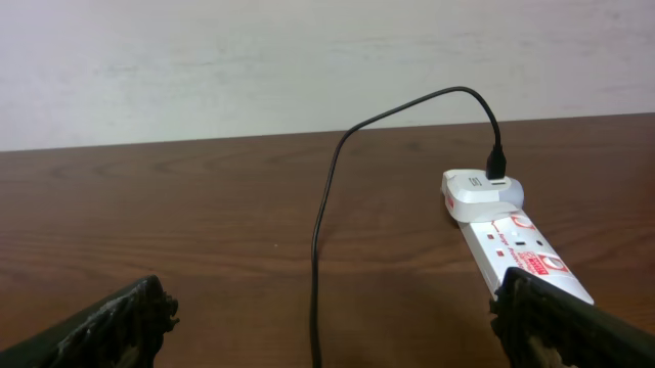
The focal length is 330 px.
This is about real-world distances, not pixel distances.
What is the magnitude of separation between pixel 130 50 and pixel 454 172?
1.849 feet

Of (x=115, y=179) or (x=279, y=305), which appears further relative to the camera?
(x=115, y=179)

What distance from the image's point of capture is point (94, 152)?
2.125 ft

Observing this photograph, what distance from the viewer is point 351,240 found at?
1.166 feet

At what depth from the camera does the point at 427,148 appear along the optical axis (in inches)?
20.29

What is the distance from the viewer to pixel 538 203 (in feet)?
1.227

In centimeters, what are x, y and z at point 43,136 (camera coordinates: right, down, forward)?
(-56.9, -9.3, 66.5)

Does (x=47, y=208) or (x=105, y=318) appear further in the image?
(x=47, y=208)

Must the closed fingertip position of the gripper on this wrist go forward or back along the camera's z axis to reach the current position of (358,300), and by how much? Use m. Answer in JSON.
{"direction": "forward", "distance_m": 0.195}

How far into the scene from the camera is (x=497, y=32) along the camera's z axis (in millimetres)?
519

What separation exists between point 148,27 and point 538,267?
0.634 metres

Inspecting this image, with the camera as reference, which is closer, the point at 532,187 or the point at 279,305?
the point at 279,305

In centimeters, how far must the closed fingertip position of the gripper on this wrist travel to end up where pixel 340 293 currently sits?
21.3

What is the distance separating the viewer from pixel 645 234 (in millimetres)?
318

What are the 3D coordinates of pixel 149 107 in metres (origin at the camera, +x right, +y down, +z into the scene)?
(-0.327, -0.140, 0.619)

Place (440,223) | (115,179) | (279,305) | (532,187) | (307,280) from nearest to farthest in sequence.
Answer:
1. (279,305)
2. (307,280)
3. (440,223)
4. (532,187)
5. (115,179)

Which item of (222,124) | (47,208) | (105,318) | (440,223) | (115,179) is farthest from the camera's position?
(222,124)

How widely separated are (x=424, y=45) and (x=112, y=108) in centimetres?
57.8

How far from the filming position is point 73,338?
0.065m

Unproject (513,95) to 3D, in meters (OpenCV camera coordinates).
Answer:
(0.325, -0.150, 0.568)

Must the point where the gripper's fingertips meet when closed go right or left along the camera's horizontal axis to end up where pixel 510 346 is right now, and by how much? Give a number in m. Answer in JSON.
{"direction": "right", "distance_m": 0.047}

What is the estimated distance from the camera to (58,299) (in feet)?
1.075

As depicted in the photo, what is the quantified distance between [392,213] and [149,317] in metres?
0.327

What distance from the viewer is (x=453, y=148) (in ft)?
1.660

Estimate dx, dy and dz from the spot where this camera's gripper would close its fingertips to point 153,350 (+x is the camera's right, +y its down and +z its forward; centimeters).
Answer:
(-4.6, 1.1, -0.6)

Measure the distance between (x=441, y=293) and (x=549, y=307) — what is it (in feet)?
0.756

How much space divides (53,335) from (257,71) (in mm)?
559
